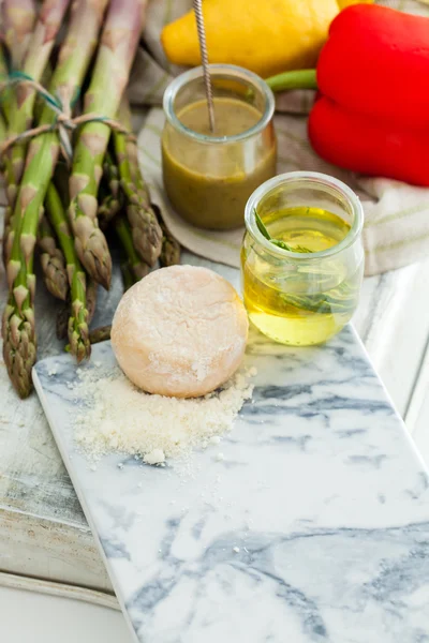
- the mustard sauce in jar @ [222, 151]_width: 6.5 cm
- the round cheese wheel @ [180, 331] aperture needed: 6.9 cm
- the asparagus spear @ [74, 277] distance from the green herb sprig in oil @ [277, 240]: 11.9 cm
